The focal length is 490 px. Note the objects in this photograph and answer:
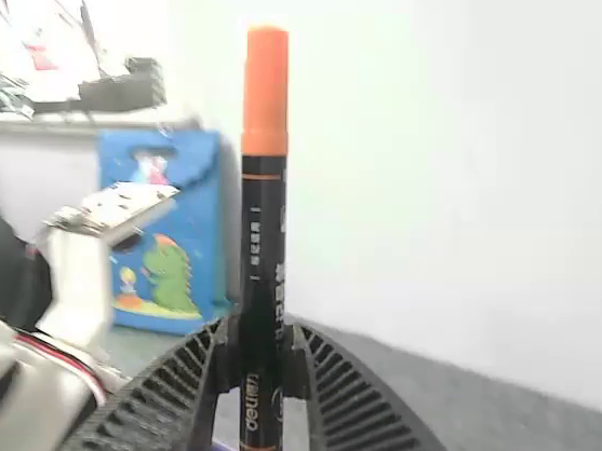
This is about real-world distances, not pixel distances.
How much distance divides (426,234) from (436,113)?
0.128m

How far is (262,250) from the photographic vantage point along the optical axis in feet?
0.358

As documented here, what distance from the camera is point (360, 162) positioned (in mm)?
549

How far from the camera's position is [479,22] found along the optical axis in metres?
0.434

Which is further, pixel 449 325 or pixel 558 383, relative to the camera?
pixel 449 325

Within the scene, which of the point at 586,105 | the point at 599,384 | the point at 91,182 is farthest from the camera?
the point at 91,182

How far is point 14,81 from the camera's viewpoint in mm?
1150

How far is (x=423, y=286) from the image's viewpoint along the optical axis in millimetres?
549

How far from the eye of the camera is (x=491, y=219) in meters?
0.481

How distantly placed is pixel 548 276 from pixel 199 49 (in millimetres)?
489

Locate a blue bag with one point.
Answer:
[160,228]

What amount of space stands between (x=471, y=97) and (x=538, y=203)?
116 millimetres

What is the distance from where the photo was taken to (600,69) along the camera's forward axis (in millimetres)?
393

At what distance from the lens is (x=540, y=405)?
1.504 ft

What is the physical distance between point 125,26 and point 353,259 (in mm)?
594

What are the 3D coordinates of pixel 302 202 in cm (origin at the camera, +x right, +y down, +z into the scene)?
(0.1, -2.9, 61.7)

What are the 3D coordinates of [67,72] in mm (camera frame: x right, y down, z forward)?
(-470, -308, 994)

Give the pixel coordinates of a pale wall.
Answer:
(462, 174)

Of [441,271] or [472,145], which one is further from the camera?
[441,271]
